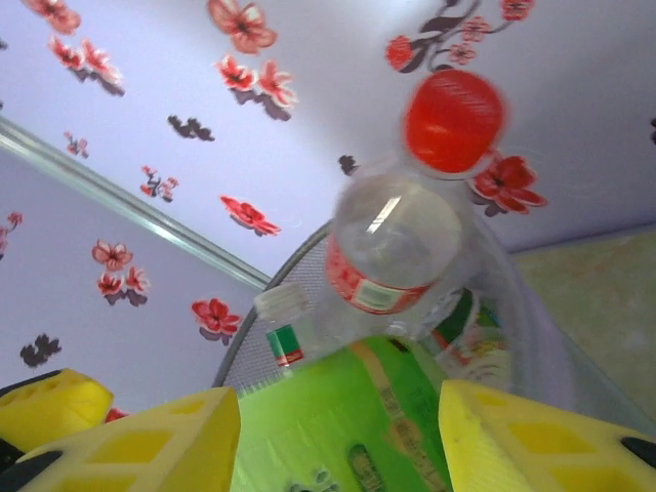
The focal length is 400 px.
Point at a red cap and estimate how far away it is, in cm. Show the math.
Location: (456, 112)
Edge pixels: (412, 100), (494, 141)
Span in the image = sqrt((494 - 412)^2 + (141 - 100)^2) = 92 px
True span: about 2.8 cm
Distance = focal length * true span / span in the image = 400 * 2.8 / 92 = 12.2 cm
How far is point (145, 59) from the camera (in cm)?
47.0
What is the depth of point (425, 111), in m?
0.12
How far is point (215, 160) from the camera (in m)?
0.59
